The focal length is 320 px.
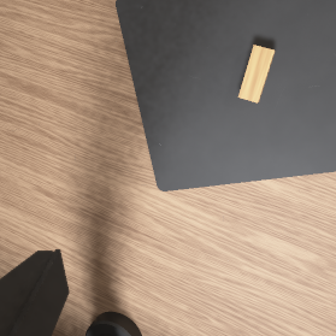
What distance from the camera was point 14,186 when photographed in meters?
0.524

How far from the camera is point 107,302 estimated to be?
523mm

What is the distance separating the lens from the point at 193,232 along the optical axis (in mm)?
439

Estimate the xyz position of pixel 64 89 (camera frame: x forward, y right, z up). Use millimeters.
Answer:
(448, -142, 109)

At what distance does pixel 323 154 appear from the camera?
35.1 centimetres

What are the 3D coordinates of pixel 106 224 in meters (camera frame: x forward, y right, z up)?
(0.484, -0.088, -0.081)

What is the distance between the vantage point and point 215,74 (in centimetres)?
36.9

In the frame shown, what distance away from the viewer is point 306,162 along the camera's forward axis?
1.181 ft

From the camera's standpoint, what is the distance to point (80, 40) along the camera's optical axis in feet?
1.378

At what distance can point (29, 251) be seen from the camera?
550mm

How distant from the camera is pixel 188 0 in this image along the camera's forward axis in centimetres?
35.6
